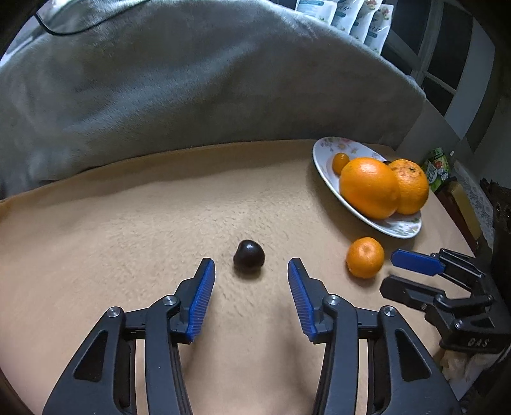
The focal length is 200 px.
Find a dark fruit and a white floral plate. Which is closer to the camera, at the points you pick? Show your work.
Dark fruit: at (249, 257), depth ≈ 13.7 cm
White floral plate: at (403, 226), depth ≈ 18.4 cm
Comparison: 13.7 < 18.4
Closer: dark fruit
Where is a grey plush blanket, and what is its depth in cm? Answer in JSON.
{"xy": [169, 74], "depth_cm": 12.6}
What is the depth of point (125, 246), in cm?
13.6
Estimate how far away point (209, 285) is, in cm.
10.7
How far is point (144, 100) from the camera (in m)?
0.129
